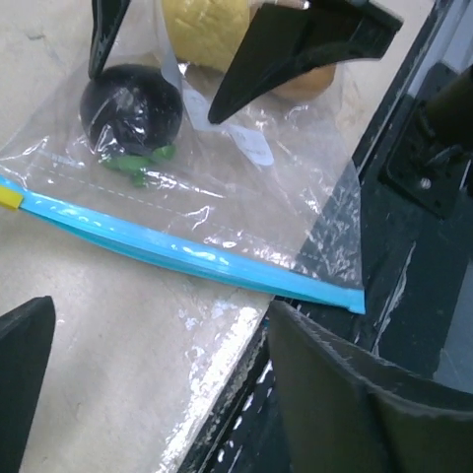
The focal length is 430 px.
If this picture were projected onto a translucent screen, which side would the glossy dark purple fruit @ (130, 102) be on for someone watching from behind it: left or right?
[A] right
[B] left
[A]
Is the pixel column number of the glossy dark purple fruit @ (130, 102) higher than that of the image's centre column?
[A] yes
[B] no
[B]
